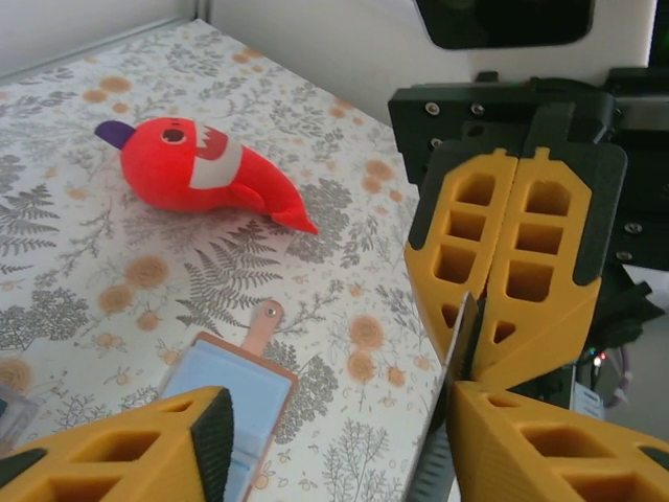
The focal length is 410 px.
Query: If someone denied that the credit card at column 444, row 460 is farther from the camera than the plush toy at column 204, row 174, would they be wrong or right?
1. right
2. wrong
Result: 1
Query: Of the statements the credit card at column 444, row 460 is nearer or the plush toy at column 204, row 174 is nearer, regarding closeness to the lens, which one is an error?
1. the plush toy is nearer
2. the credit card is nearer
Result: 1
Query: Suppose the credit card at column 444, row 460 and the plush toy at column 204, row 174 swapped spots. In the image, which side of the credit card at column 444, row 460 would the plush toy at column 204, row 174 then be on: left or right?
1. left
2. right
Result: 2
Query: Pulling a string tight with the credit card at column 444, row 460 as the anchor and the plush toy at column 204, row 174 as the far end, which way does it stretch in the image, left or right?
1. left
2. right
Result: 1
